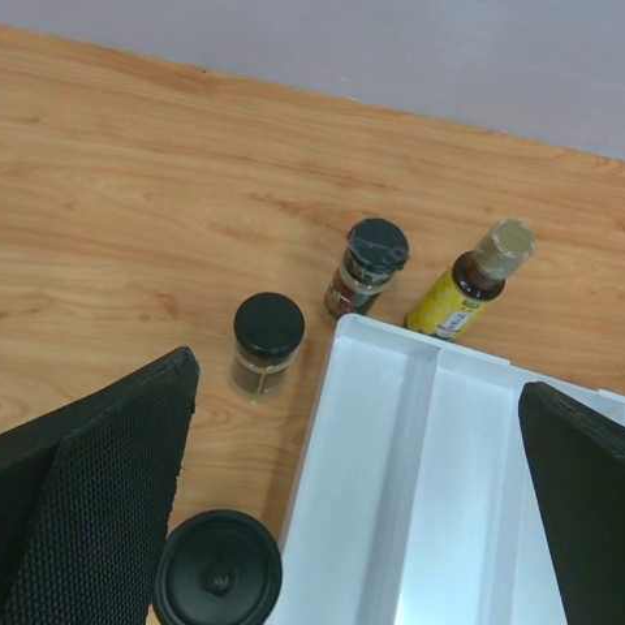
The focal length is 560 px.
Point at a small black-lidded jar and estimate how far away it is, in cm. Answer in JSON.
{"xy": [376, 254], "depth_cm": 35.8}
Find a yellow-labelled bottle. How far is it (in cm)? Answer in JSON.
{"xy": [468, 287], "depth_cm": 36.4}
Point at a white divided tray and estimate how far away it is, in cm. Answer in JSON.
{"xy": [414, 543], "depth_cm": 39.4}
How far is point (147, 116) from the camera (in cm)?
48.2
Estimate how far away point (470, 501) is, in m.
0.414
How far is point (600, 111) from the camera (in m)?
0.544
